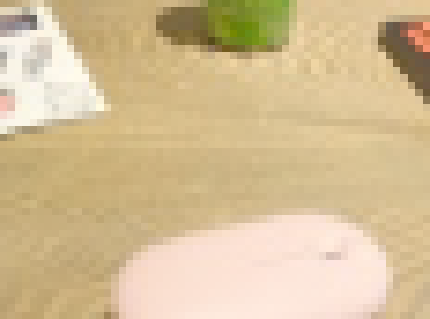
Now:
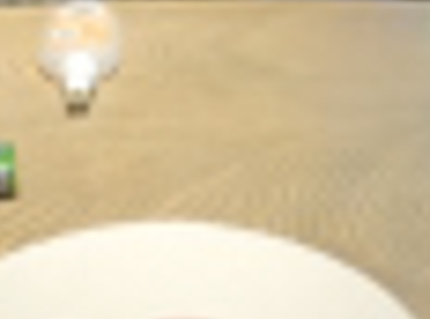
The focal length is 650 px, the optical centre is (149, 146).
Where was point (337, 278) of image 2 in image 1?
out of view
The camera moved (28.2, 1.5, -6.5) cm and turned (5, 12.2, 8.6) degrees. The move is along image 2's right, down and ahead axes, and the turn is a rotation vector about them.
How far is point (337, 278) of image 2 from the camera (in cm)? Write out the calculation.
In image 1: out of view, so can't triangulate
Depth ~ 28.1 cm
